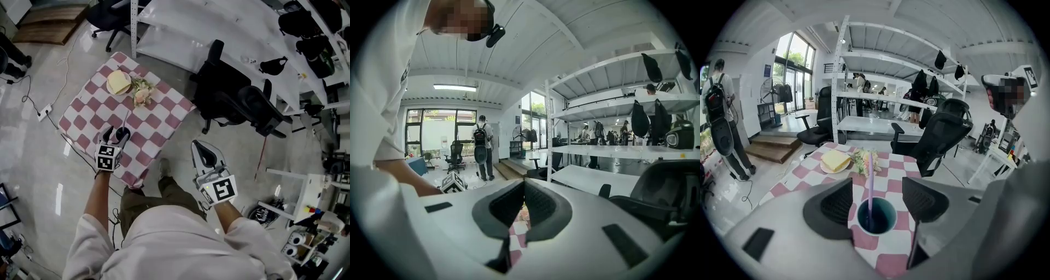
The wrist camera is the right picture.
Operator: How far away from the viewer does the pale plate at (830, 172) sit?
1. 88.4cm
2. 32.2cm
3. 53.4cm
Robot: 2
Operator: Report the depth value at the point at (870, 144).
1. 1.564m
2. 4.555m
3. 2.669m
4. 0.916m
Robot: 1
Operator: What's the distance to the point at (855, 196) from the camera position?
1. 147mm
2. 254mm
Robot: 2
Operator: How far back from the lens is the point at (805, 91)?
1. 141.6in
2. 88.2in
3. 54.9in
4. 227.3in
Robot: 1
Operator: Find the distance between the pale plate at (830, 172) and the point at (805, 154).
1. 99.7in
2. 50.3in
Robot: 2
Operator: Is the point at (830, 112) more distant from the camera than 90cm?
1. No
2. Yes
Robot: 2
